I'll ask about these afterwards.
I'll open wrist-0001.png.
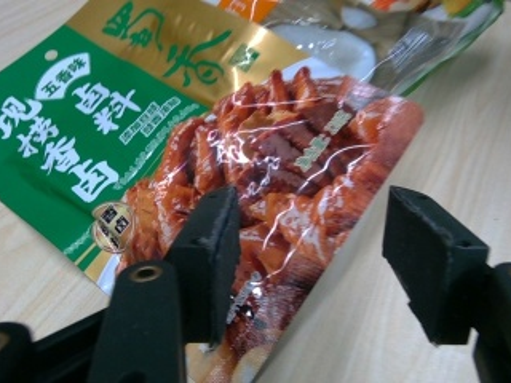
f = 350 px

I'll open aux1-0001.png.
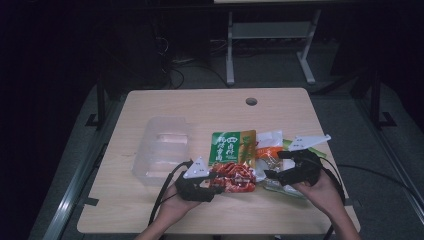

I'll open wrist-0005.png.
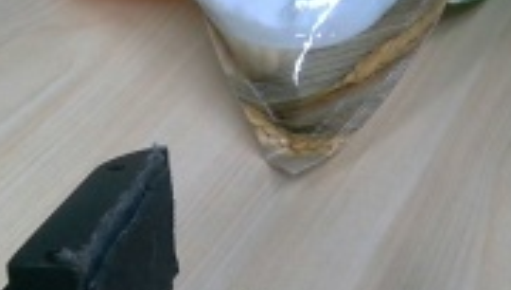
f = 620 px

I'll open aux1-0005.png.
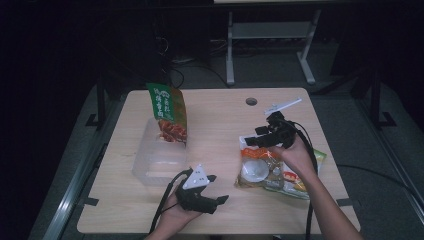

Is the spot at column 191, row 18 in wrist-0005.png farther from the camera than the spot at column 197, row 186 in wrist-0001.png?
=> yes
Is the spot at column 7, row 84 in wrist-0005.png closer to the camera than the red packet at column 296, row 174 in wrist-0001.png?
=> no
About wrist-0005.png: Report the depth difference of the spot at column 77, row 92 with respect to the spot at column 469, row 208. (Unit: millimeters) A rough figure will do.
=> 31 millimetres
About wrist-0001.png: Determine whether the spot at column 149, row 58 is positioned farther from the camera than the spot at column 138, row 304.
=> yes
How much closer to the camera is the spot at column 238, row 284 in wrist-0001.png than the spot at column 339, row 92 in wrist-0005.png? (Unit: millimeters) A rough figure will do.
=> 43 millimetres
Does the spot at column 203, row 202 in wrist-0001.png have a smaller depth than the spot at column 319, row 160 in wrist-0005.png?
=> yes
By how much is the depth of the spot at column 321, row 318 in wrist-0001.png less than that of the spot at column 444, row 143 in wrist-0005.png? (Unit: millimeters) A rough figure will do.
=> 46 millimetres
